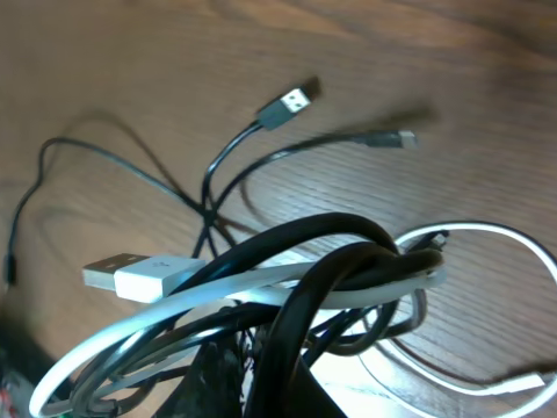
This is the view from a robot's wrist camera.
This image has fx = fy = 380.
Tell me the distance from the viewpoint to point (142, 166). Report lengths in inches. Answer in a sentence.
From where the picture was taken, point (142, 166) is about 11.6 inches away.

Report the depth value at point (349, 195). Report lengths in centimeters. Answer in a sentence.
The distance between the lens and point (349, 195) is 23.2 centimeters.

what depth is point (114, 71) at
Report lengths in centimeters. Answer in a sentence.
From where the picture was taken, point (114, 71) is about 28.9 centimeters away.

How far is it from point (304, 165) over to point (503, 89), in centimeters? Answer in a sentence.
In the real scene, point (304, 165) and point (503, 89) are separated by 10.8 centimeters, point to point.

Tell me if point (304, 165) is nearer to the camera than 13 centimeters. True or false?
false

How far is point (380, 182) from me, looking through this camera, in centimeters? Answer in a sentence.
The depth of point (380, 182) is 22.4 centimeters.

